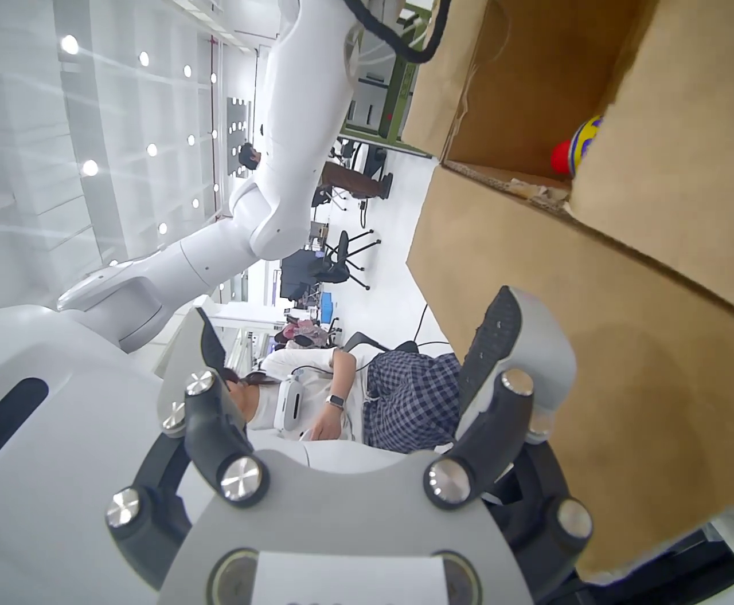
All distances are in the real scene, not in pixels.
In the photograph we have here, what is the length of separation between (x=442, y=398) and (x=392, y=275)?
2.03 metres

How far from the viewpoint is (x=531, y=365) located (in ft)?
0.24

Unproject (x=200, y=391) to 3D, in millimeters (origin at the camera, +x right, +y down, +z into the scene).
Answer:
(-44, 28, 77)

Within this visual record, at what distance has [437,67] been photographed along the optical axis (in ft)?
0.94

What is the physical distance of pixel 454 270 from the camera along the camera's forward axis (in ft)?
0.77

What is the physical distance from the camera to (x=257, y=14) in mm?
4888

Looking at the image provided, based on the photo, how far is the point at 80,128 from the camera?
3.43 meters

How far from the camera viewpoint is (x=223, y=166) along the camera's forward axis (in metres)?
6.06

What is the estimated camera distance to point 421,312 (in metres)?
1.97

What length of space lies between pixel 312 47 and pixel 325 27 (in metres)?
0.02

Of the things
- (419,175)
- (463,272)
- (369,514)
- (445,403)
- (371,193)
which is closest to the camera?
(369,514)

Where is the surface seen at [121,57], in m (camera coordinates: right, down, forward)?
(-3.459, -3.505, 3.683)

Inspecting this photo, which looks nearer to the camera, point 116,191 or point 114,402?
point 114,402

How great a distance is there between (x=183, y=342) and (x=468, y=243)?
204 mm

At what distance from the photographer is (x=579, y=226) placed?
0.13 m

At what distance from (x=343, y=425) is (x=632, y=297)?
931mm

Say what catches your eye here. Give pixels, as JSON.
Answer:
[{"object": "box wall", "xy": [630, 189]}]

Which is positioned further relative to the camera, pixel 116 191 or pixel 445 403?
pixel 116 191
